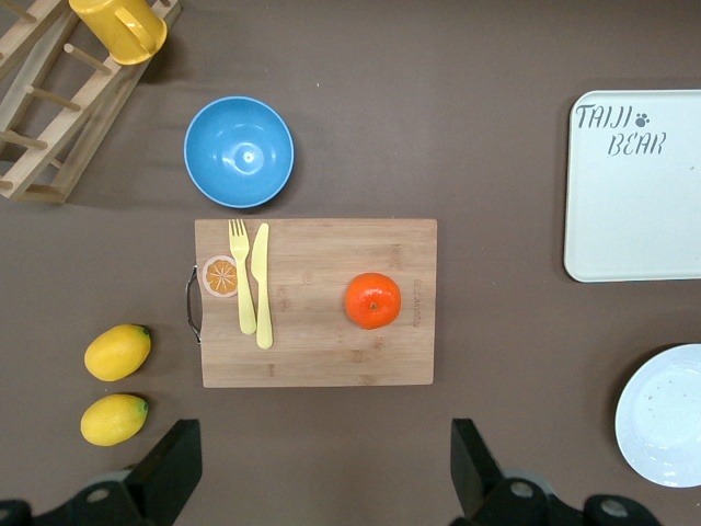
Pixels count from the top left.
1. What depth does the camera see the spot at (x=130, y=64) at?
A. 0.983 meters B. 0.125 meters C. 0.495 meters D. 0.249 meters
C
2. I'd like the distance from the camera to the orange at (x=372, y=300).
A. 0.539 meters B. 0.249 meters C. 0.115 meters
A
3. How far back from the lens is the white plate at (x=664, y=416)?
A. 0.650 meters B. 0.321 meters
A
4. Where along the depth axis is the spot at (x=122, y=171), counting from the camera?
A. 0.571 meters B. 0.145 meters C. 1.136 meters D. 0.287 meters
A
